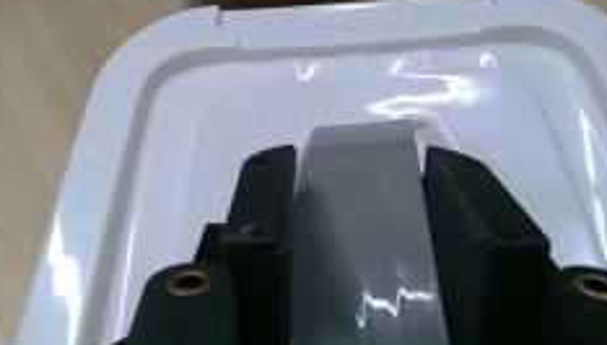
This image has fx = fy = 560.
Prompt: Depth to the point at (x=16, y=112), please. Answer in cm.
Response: About 30.8 centimetres

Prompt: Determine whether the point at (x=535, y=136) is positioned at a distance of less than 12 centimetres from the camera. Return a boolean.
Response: False

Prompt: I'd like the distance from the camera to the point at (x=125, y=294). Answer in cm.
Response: About 12.7 centimetres

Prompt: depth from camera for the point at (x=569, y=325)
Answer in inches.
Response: About 2.6 inches

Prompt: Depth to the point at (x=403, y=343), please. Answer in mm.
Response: About 79 millimetres

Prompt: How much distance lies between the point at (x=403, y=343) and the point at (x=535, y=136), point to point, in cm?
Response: About 10.5 centimetres

